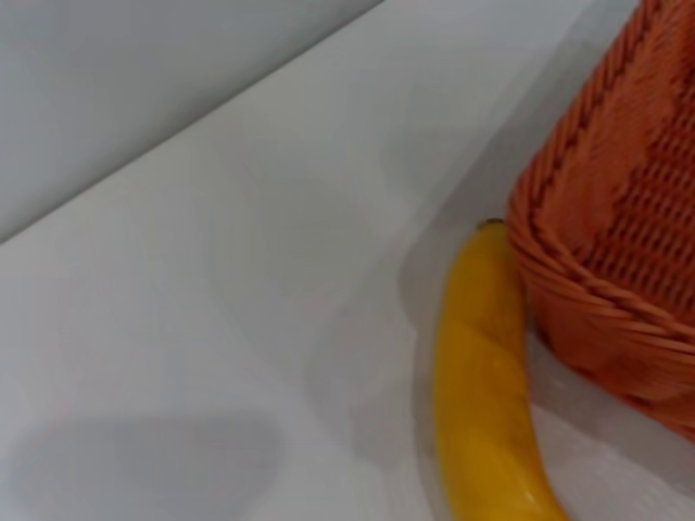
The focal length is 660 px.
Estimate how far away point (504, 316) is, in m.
0.285
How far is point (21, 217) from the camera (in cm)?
35.0
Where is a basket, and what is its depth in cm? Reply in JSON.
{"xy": [608, 251], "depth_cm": 32.5}
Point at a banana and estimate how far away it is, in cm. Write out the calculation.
Location: (483, 369)
Endpoints: (434, 389), (525, 370)
Apparent size = √((525 - 434)² + (389 - 370)²) = 93 px
Real size ≈ 3.9 cm
Distance = focal length · real size / apparent size = 660 · 3.9 / 93 = 27.7 cm
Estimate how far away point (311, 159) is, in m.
0.369
